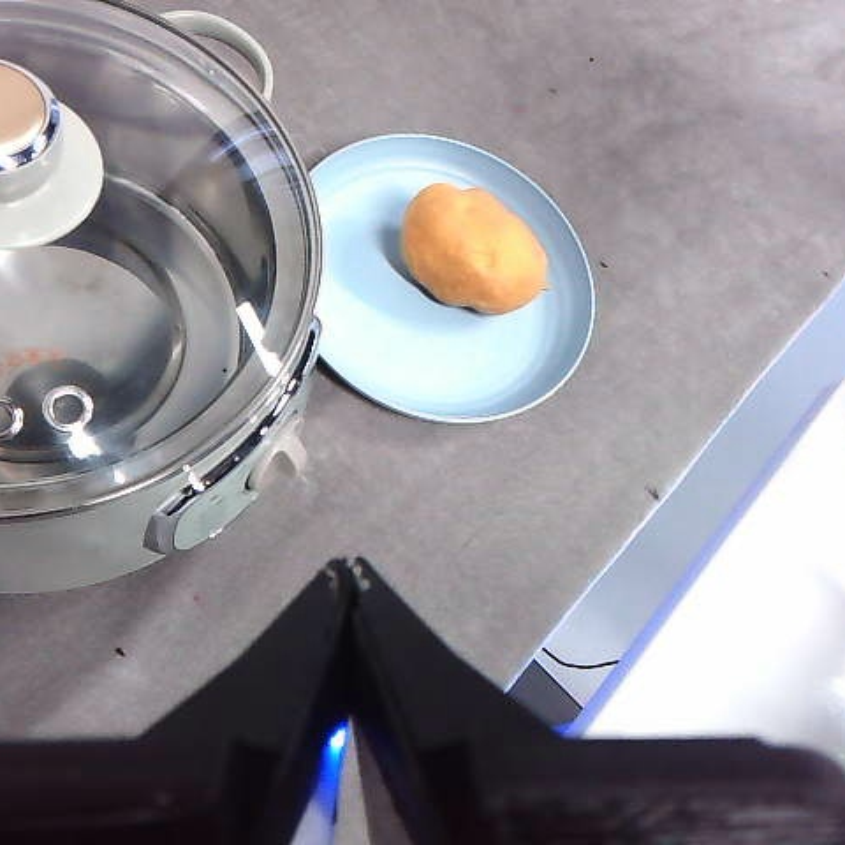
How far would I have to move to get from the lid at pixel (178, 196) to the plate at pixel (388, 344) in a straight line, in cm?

Going straight from the lid at pixel (178, 196) to the plate at pixel (388, 344) covers 14.9cm.

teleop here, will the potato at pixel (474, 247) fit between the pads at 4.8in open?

yes

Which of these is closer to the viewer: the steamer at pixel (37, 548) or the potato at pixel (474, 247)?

Of the steamer at pixel (37, 548) and the potato at pixel (474, 247), nearest the camera position is the steamer.

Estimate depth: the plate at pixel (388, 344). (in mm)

The range from the camera to the plate at pixel (388, 344) is 482mm.

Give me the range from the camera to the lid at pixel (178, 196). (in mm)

In camera coordinates, the lid at pixel (178, 196) has a depth of 409mm.

